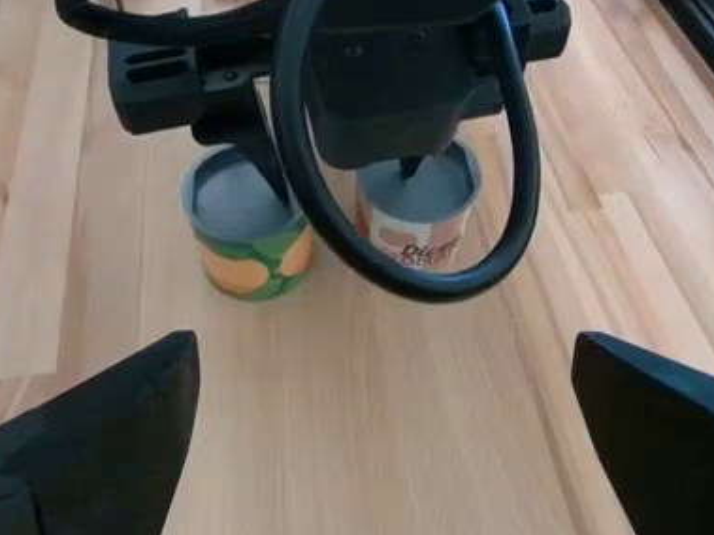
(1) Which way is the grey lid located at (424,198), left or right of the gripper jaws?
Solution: right
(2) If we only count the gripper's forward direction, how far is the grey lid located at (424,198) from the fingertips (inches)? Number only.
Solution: 8.1
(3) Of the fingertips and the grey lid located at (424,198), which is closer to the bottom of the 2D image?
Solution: the fingertips
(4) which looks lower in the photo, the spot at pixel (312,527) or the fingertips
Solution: the spot at pixel (312,527)
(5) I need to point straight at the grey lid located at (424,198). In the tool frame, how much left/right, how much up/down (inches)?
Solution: right by 1.3, down by 1.1
